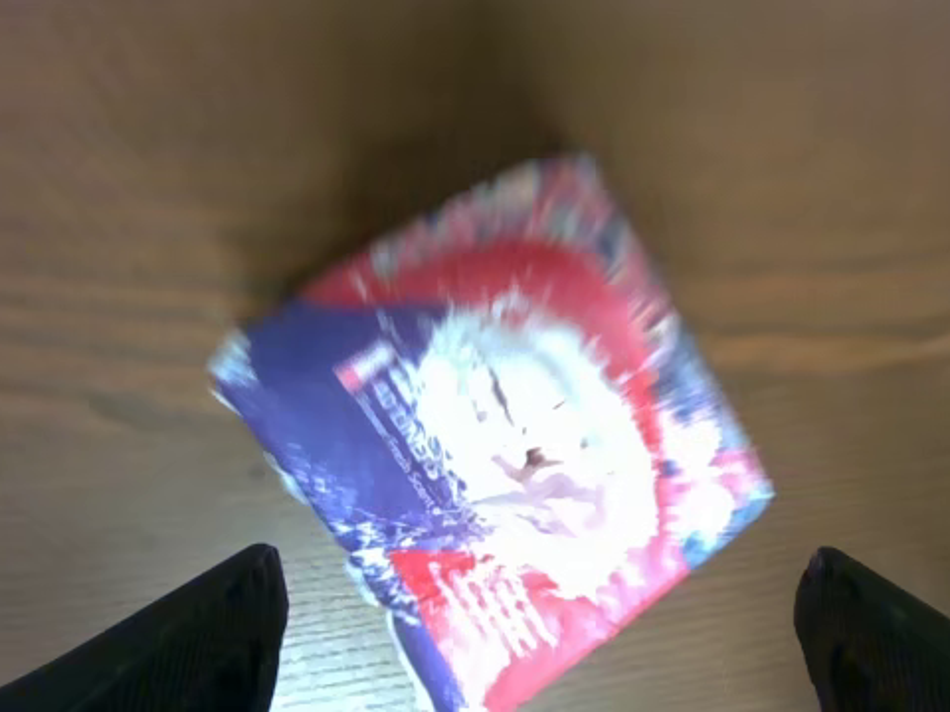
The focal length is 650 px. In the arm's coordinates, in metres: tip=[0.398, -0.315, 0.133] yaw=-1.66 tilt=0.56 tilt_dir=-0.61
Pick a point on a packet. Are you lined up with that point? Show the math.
Packet: at (491, 455)
Going straight down, the gripper lands at: (450, 496)
Gap right in the picture: about 0.010 m
Gap up in the picture: about 0.010 m
Picture right, in the arm's axes = (cos(yaw), sin(yaw)) = (cos(-1.66), sin(-1.66)) = (-0.089, -0.996)
Picture up, in the arm's axes = (-sin(yaw), cos(yaw)) = (0.996, -0.089)
Move = gap right * picture right + gap up * picture up = 0.010 * (-0.089, -0.996) + 0.010 * (0.996, -0.089) = (0.009, -0.011) m
Target = tip + move = (0.398, -0.315) + (0.009, -0.011) = (0.407, -0.326) m
Distance to move = sqrt(0.009^2 + (-0.011)^2) = 0.014 m
Lined up (within 0.02 m)? 0.014 < 0.02, so yes
